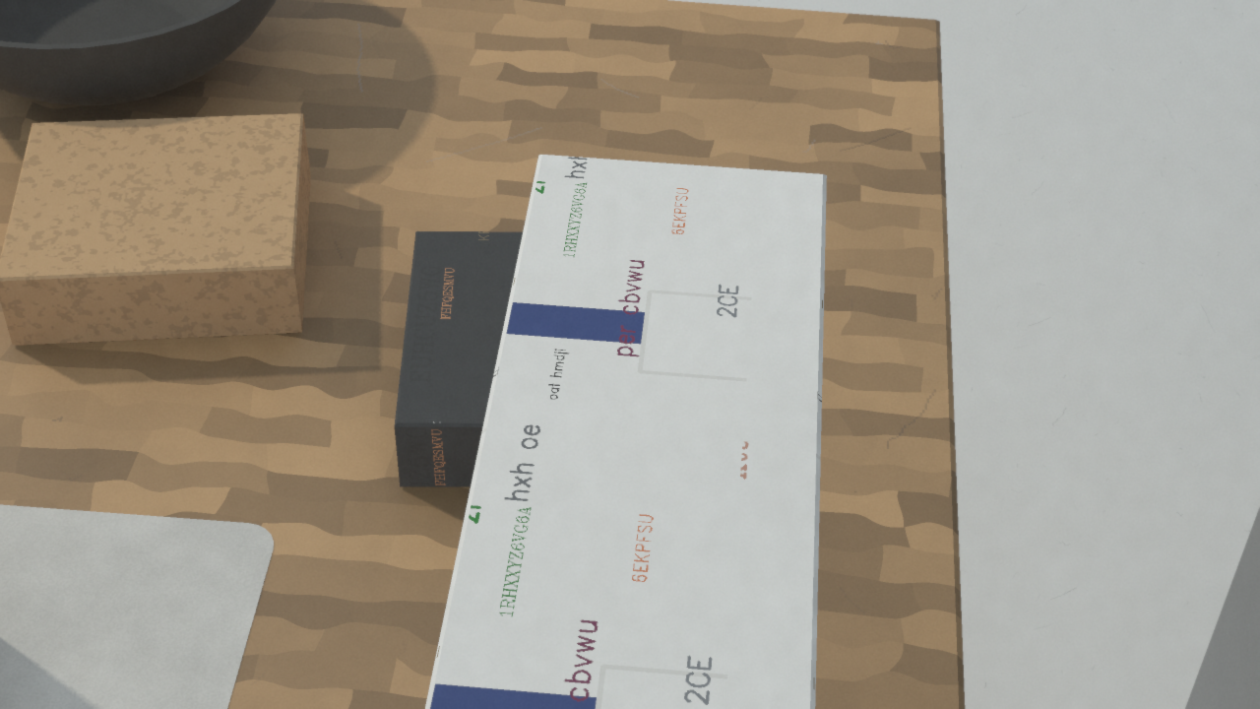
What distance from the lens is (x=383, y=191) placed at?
67.2cm

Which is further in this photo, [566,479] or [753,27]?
[753,27]

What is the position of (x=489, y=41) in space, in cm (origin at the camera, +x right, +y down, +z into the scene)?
(-5.5, -12.3, 74.2)

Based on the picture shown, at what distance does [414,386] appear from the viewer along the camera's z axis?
56.1cm

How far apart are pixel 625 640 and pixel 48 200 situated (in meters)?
0.396

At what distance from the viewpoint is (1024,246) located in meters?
1.919

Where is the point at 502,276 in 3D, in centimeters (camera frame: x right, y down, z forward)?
(-4.0, -2.5, 59.8)

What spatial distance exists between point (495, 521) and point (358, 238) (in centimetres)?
36.5

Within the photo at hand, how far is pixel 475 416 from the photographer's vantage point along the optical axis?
1.812ft

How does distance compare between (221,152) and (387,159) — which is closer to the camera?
(221,152)

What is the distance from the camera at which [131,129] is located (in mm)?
648

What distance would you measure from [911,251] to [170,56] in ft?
0.878

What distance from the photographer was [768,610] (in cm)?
29.0

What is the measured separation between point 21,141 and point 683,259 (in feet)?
1.364

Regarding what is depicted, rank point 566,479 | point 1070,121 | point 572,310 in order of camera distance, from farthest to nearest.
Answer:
point 1070,121 > point 572,310 > point 566,479

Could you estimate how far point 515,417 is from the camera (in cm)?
31.9

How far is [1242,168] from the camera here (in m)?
2.022

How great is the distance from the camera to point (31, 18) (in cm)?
73.9

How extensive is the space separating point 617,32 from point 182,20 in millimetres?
171

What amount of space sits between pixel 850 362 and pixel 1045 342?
1.247 meters

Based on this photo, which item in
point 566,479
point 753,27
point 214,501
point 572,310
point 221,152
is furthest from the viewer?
point 753,27

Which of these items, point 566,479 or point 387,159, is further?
point 387,159

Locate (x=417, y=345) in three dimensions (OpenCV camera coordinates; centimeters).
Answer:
(-6.5, -0.3, 57.4)
